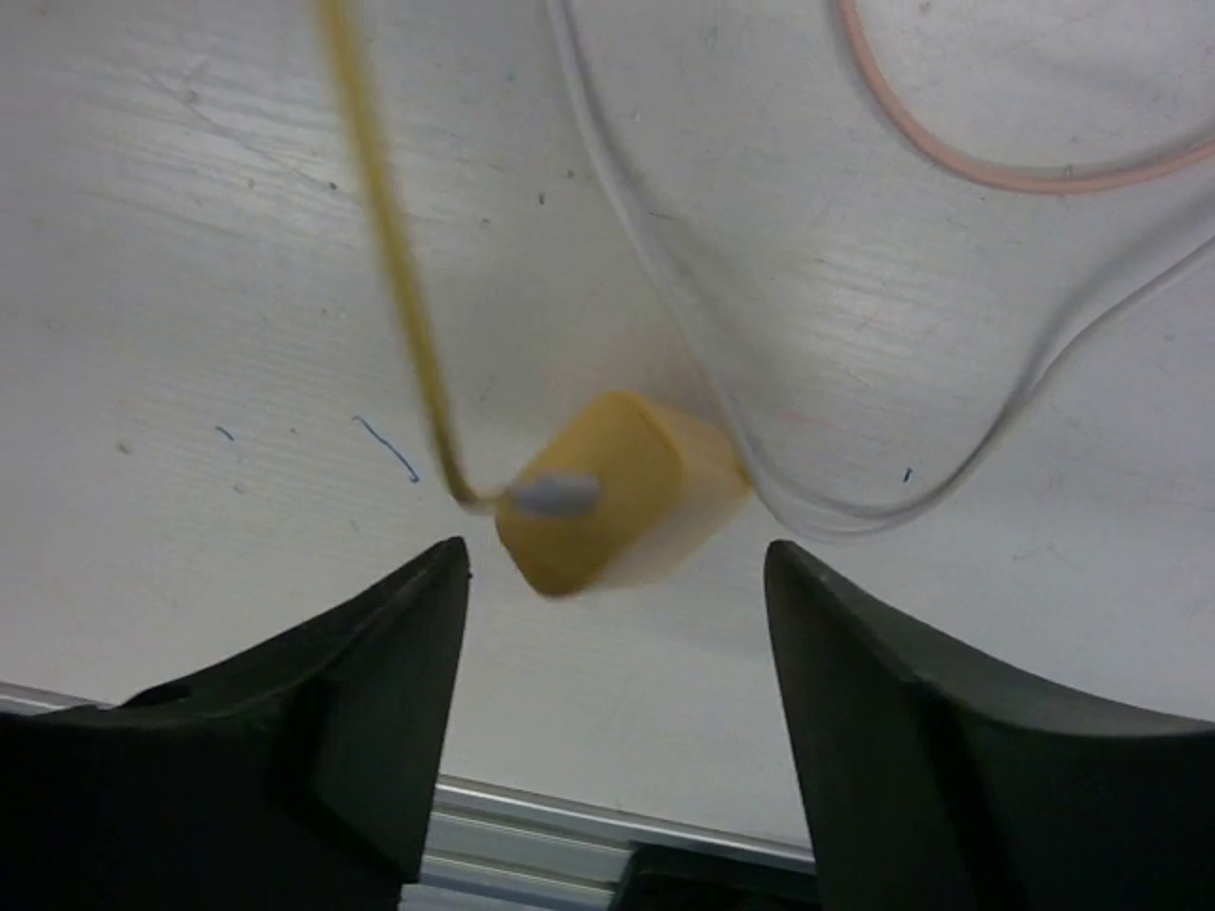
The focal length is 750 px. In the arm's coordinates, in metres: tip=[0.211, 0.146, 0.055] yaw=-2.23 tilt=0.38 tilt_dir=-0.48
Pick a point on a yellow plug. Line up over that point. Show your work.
Yellow plug: pixel (608, 490)
Going straight down, the gripper lands at: (631, 446)
Offset right in the picture ≈ -0.001 m
Offset up in the picture ≈ 0.018 m, after correcting for the viewing angle (in raw pixels, the point is below the landing spot)
Picture right, in the arm's axes = (cos(yaw), sin(yaw)) = (cos(-2.23), sin(-2.23)) = (-0.612, -0.790)
Picture up, in the arm's axes = (-sin(yaw), cos(yaw)) = (0.790, -0.612)
Move = offset right × picture right + offset up × picture up = -0.001 × (-0.612, -0.790) + 0.018 × (0.790, -0.612) = (0.015, -0.010) m
Target = tip + move = (0.211, 0.146) + (0.015, -0.010) = (0.226, 0.136) m
Distance to move = √(0.015² + (-0.010)²) = 0.018 m
Already lined up (within 0.02 m)? 0.018 < 0.02, so yes
